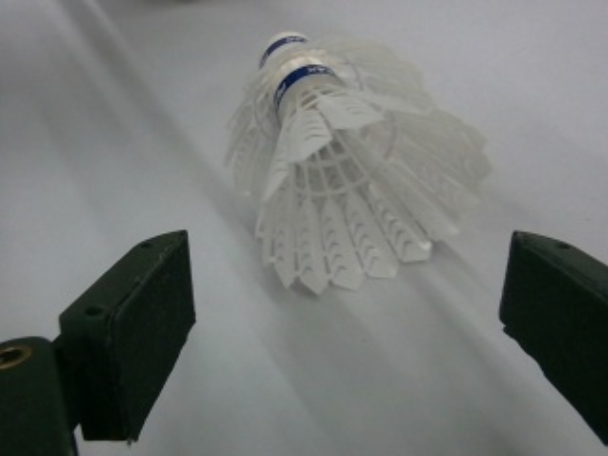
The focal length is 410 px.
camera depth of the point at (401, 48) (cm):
19.0
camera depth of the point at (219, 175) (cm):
15.9
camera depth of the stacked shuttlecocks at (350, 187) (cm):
15.1
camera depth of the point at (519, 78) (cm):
17.4
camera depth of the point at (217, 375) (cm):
12.0
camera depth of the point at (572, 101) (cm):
16.5
